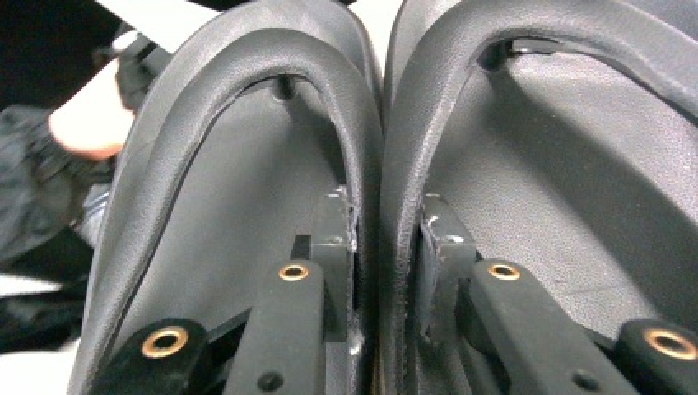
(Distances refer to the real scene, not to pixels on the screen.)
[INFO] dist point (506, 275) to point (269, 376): 46 mm.
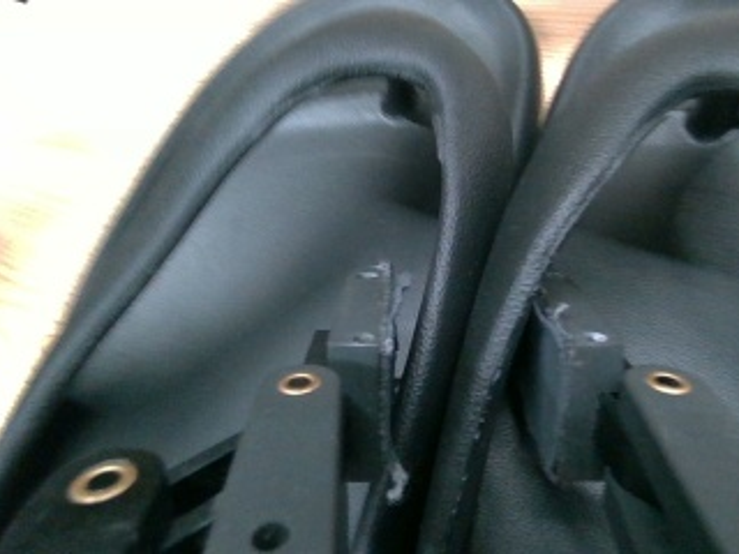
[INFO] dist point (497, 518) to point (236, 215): 133 mm.
